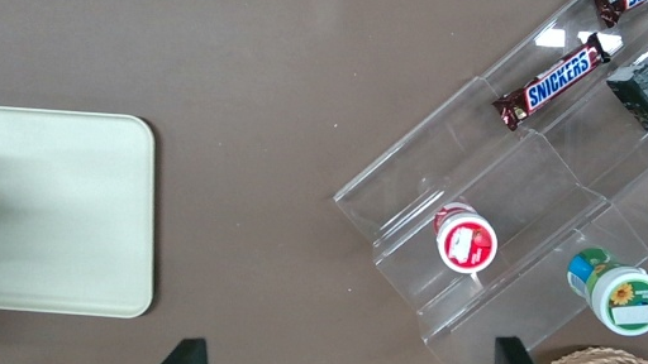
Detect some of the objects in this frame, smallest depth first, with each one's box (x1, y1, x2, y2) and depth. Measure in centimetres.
- white jar with red label: [434, 202, 497, 274], 40.7 cm
- chocolate bar: [494, 34, 610, 130], 52.3 cm

